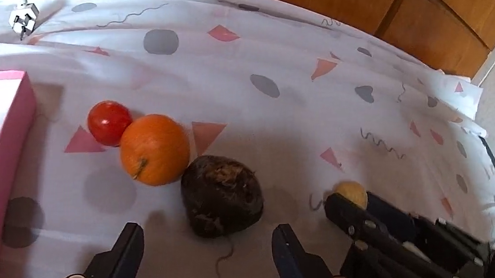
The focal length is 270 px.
Edge to edge, the dark brown wrinkled fruit near 222,198 spans 4.3 cm.
In this image, the depth of the red tomato is roughly 15.0 cm.
From the viewpoint of this photo, the dark brown wrinkled fruit near 222,198 is 13.8 cm away.
